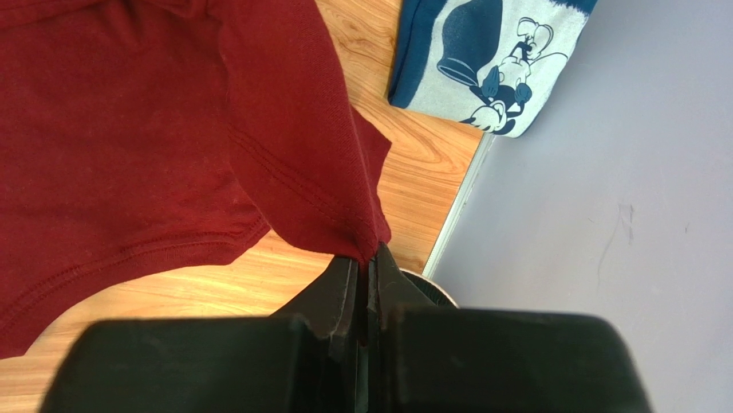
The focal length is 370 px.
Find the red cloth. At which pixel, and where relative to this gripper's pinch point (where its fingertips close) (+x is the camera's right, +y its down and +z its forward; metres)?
(172, 129), offset (-0.126, -0.068, 0.096)

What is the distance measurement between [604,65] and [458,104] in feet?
0.564

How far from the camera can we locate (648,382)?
28.7 cm

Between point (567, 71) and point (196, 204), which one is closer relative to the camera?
point (196, 204)

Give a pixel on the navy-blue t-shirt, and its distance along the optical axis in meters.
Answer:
(491, 60), 0.328 meters

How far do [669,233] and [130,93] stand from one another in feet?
1.343

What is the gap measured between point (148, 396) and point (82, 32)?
0.255 metres

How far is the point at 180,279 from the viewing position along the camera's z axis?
11.22 inches

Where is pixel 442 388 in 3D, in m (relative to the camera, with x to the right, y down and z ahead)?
(0.007, 0.015, 0.030)

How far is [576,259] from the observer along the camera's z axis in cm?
34.9

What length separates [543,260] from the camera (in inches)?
14.81

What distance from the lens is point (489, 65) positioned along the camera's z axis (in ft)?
1.081

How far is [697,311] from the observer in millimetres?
272

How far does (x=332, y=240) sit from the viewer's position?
0.154 metres

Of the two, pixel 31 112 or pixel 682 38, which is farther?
pixel 682 38

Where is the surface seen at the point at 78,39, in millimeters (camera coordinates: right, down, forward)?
(-161, -95, 208)

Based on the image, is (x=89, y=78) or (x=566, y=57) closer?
(x=89, y=78)

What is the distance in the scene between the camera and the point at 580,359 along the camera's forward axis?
31 millimetres

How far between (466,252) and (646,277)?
0.188 m
